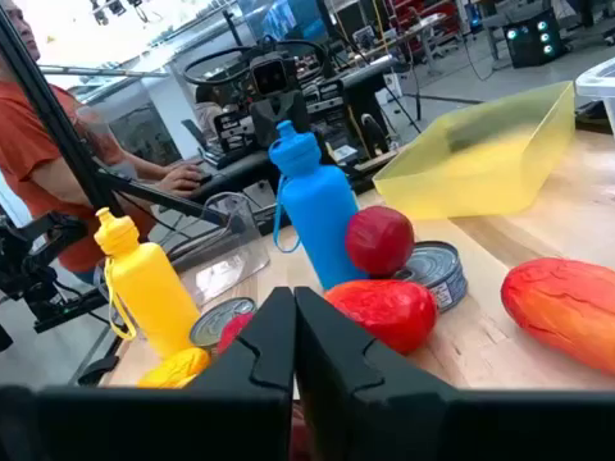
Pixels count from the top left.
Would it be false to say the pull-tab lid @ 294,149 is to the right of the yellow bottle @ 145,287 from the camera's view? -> No.
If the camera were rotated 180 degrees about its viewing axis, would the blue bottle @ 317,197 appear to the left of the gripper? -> Yes.
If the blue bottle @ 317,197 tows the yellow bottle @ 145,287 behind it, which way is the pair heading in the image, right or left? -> Right.
